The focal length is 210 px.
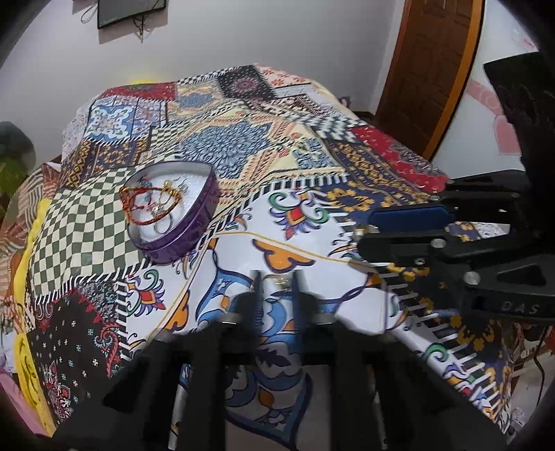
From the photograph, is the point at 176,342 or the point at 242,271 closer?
the point at 176,342

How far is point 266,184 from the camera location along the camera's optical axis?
0.18 meters

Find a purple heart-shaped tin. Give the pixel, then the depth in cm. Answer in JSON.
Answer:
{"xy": [184, 239], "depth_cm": 16.5}

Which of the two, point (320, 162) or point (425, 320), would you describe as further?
point (320, 162)

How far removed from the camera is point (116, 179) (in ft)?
0.77

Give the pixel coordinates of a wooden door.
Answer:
(430, 69)

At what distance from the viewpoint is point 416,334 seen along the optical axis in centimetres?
9.1

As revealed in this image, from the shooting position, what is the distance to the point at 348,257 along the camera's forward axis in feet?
0.46

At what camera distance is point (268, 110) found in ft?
1.25

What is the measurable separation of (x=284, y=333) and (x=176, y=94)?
679 mm

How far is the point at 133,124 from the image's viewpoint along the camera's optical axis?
35.2 centimetres

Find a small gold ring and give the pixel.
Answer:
[278,281]

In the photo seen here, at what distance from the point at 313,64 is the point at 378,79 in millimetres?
831

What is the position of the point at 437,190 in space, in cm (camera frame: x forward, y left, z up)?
(22.0, -20.8, 4.2)

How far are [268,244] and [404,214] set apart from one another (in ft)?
0.30

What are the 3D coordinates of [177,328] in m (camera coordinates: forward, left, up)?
(0.126, 0.071, -0.074)

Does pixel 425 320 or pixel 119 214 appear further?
pixel 119 214

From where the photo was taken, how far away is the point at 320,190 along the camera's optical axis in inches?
7.35

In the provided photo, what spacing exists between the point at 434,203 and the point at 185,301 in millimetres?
185

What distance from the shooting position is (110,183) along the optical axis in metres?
0.23
